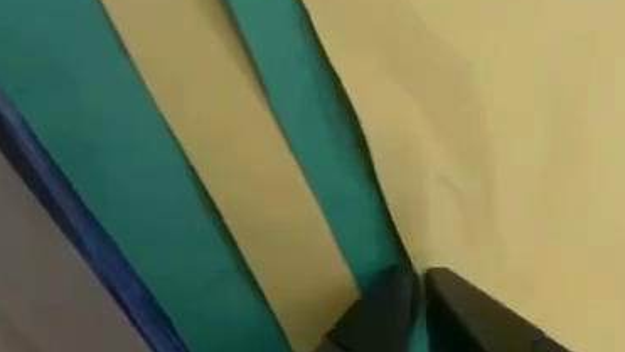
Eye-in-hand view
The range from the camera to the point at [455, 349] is 8.1 cm.
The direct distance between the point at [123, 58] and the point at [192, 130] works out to 1.4 cm.
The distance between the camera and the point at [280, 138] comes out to 9.1 cm.
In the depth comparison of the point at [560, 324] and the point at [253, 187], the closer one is the point at [253, 187].
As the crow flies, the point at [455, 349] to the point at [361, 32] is 5.5 cm.
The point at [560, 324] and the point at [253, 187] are 8.8 cm apart.
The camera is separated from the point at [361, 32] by 9.6 cm.
